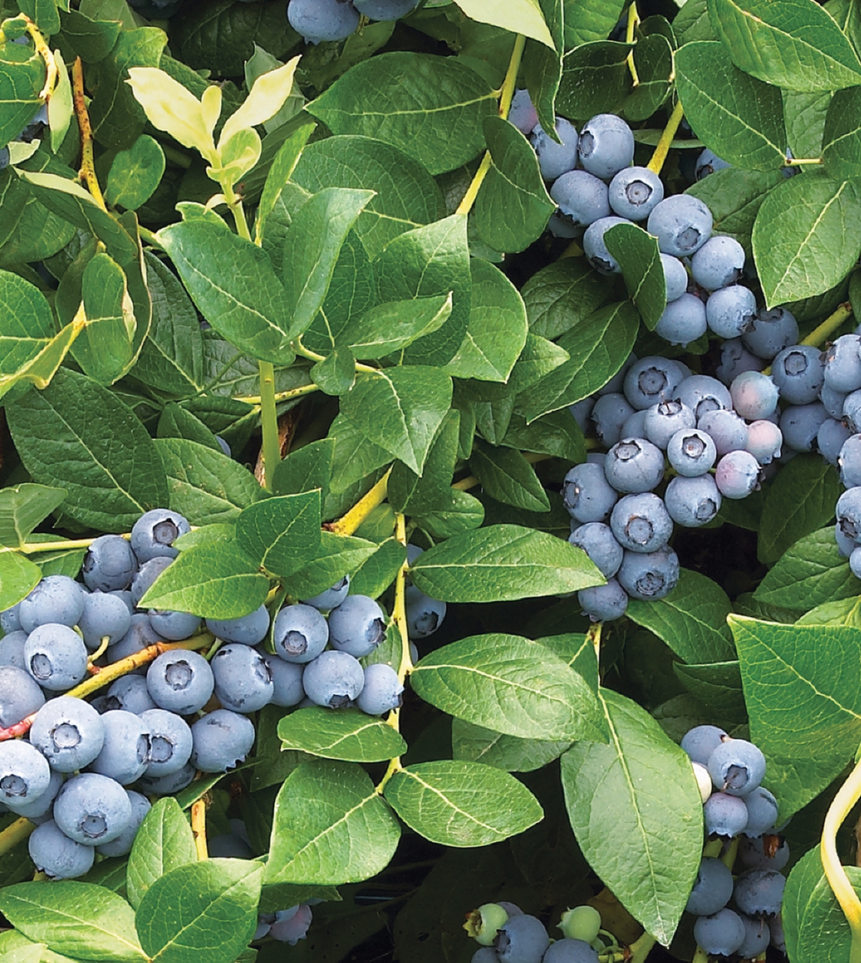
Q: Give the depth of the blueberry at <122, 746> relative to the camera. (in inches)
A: 14.5 in, roughly.
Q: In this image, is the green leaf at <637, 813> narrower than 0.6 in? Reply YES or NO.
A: NO
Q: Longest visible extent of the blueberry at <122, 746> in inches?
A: Roughly 0.6 in at its longest.
